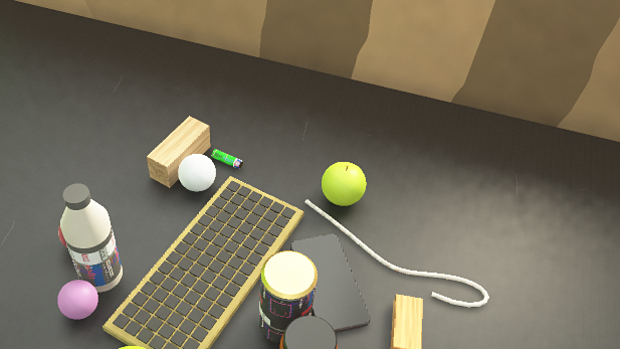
How far is the ball near (197,172) from where the picture was taken, in centimetres? 91.2
What's the as-the-crow-flies distance from the ball near (197,172) to the battery near (227,159), in centimetres? 8.3
The block near (178,150): less than 60cm from camera? No
Quick one: the spot at pixel (339,168) nearer the lens than the spot at pixel (582,133)? Yes
